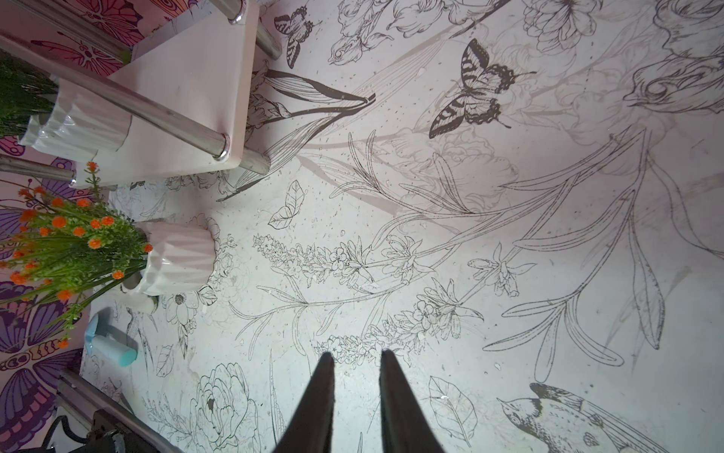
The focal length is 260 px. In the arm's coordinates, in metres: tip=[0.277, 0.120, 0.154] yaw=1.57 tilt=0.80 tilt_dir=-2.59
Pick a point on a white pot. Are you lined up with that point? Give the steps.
White pot: at (182, 257)
Spot straight below the gripper: (436, 315)
Gap right in the image: about -0.307 m
Gap up in the image: about 0.053 m
Image right, in the arm's axes = (cos(yaw), sin(yaw)) = (cos(1.57), sin(1.57)) = (0.001, 1.000)
Image up, in the arm's axes = (-sin(yaw), cos(yaw)) = (-1.000, 0.001)
Move = gap right * image right + gap up * image up = -0.307 * (0.001, 1.000) + 0.053 * (-1.000, 0.001) = (-0.053, -0.307) m
New position = tip + move = (0.277, 0.120) + (-0.053, -0.307) = (0.224, -0.187) m
Length of the move = sqrt((-0.053)^2 + (-0.307)^2) = 0.312 m
Lined up (within 0.02 m)? 0.312 >= 0.02, so no
